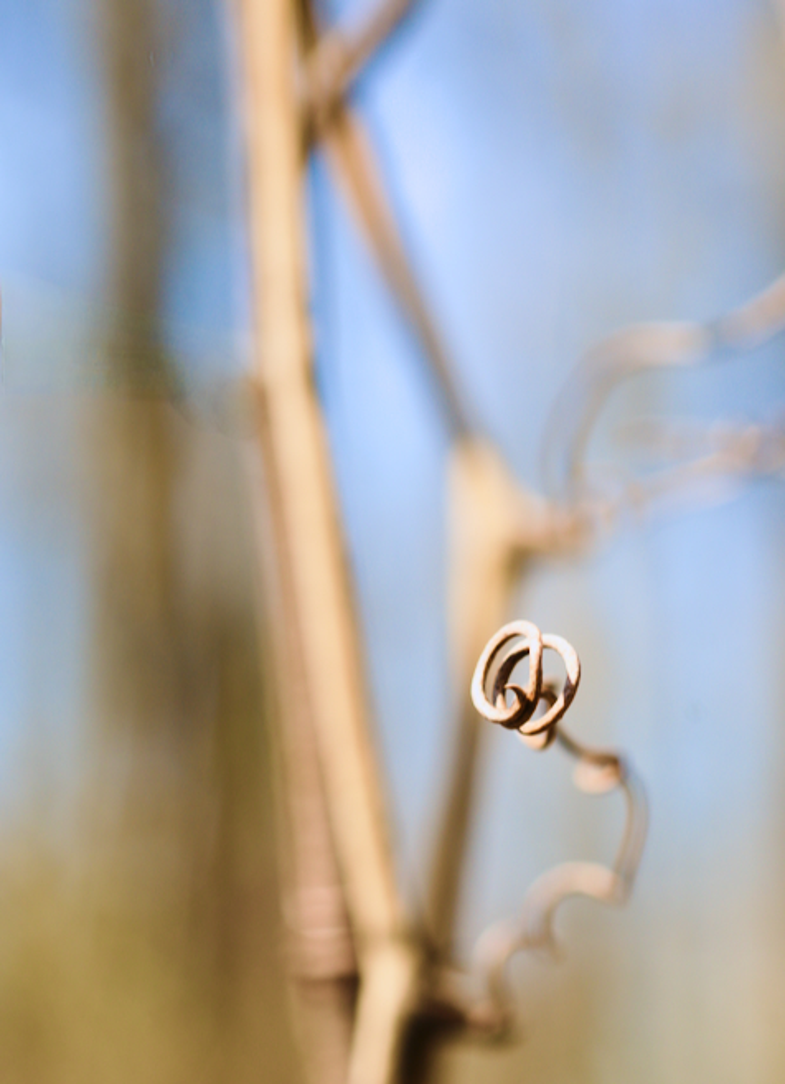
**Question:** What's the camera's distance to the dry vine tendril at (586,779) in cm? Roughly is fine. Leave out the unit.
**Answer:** 14

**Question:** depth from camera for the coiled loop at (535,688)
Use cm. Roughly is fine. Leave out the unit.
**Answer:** 11

